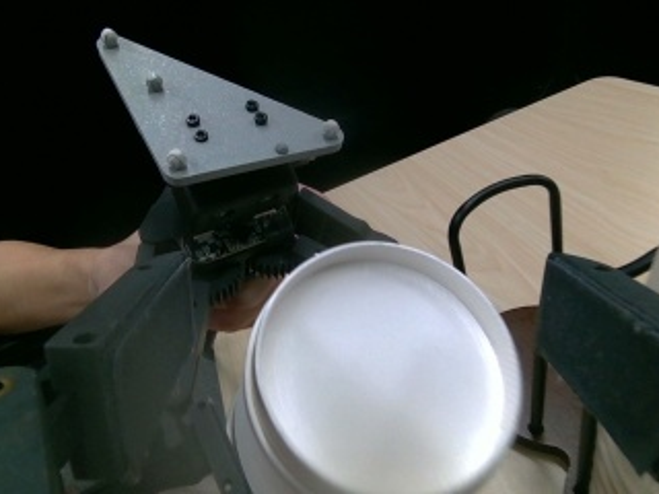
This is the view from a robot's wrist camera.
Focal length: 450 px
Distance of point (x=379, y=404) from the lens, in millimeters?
98 millimeters
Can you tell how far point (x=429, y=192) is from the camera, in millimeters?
506 millimeters
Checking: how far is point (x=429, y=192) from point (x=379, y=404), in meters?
0.431 meters
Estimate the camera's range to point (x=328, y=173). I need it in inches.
38.5 inches
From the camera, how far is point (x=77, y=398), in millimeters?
63 millimeters
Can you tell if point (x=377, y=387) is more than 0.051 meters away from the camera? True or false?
true
